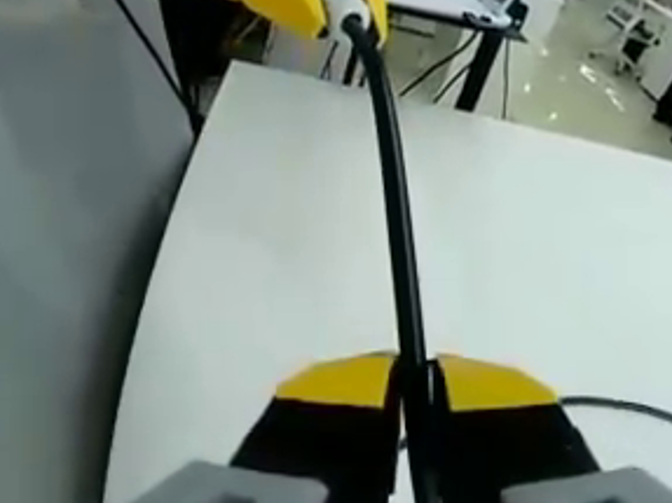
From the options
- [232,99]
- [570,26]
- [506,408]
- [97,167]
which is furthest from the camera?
[570,26]

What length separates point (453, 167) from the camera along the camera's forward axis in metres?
0.559

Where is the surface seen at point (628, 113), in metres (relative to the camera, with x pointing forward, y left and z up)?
(3.070, -2.145, 0.950)

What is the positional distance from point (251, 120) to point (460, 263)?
27.3cm

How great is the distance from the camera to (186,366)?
314 millimetres

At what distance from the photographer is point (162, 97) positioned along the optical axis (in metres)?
0.421

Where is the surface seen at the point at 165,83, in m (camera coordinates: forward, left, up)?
(0.421, 0.163, 0.146)

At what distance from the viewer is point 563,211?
1.786ft

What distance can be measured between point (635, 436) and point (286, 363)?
278mm

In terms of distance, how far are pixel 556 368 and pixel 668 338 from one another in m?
0.157

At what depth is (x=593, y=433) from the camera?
1.085 ft

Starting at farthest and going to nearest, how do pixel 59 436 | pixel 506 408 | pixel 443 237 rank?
pixel 443 237 → pixel 59 436 → pixel 506 408

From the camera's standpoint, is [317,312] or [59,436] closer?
[59,436]

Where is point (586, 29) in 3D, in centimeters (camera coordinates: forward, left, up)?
(406.3, -246.4, 214.6)

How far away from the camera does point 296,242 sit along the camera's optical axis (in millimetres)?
418

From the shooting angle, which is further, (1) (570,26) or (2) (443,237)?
(1) (570,26)

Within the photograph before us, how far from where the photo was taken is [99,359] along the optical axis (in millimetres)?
311

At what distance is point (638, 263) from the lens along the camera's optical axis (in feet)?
1.643

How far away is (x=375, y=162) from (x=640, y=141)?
3.005 m

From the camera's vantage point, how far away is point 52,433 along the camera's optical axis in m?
0.248

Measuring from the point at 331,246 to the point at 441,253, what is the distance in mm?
103

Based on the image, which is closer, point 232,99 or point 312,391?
point 312,391

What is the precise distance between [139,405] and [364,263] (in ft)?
0.724
